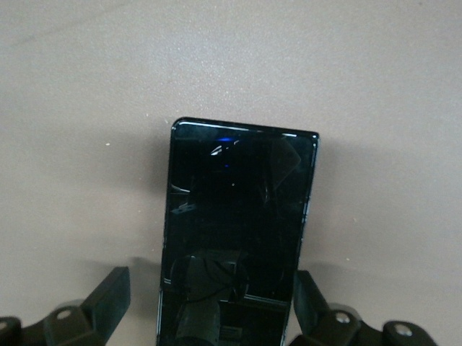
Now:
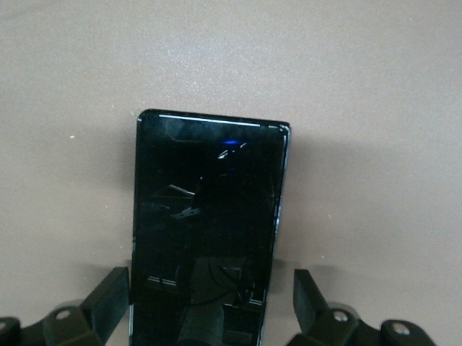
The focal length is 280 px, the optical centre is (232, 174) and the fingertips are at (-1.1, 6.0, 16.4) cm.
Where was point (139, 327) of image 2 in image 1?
[167, 327]
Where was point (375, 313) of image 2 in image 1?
[378, 312]
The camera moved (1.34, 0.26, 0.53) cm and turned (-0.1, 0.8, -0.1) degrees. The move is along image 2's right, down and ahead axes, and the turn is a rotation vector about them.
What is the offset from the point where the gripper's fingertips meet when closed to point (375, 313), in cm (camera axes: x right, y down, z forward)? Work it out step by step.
Same point in image 1: (378, 312)
Lens distortion: too large to triangulate
Estimated depth ≈ 15.6 cm
Right of the camera ≈ 8.0 cm
Down from the camera ≈ 7.9 cm
From the fingertips = (right, down, depth) − fingertips = (8.0, 7.9, 15.6) − (-1.1, 6.0, 16.4) = (9.1, 1.9, -0.8) cm
Would the fingertips close on that exact spot? no
